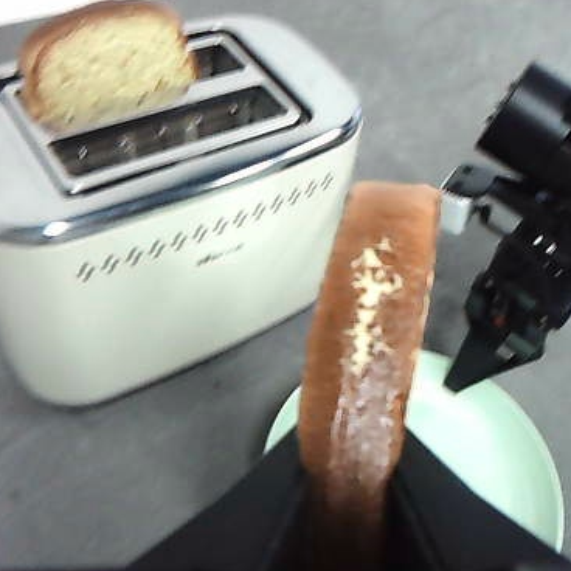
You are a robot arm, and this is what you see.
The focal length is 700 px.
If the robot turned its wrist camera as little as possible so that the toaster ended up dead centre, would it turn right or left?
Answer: left
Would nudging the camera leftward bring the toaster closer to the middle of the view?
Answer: yes
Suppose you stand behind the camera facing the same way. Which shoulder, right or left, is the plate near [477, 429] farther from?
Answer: left
